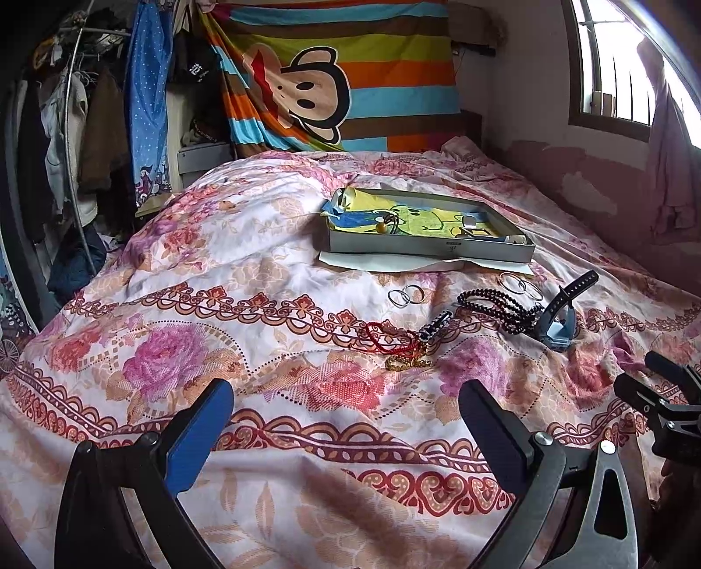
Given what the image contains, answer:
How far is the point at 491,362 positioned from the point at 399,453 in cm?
13.6

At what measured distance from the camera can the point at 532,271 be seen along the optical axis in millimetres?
363

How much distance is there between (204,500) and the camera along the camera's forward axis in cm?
9.5

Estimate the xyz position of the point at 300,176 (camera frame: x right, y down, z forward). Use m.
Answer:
(-0.118, -0.326, 0.623)

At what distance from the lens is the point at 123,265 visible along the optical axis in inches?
13.65

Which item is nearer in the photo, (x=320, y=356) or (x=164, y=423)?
(x=164, y=423)

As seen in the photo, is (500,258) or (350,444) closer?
(350,444)

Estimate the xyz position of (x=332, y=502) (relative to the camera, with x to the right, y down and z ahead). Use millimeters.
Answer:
(-7, 96, 106)

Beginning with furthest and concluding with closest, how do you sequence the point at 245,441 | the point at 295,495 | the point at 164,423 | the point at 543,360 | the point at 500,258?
the point at 500,258, the point at 543,360, the point at 164,423, the point at 245,441, the point at 295,495

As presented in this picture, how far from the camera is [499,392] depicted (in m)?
0.204

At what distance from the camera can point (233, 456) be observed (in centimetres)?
11.8

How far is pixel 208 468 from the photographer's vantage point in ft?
0.367

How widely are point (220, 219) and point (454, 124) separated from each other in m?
1.684

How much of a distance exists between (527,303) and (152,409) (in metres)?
0.433

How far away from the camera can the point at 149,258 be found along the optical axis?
13.15 inches

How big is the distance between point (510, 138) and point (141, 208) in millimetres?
2045

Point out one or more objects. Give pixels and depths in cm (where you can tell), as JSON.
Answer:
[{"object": "gold chain", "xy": [405, 362]}, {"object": "bed", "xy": [245, 271], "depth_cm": 30.4}, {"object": "red cord bracelet", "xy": [390, 338]}, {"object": "yellow bead", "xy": [381, 227]}, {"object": "shallow cardboard box", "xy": [432, 246], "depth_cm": 37.4}]

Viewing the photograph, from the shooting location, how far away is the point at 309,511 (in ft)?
0.330
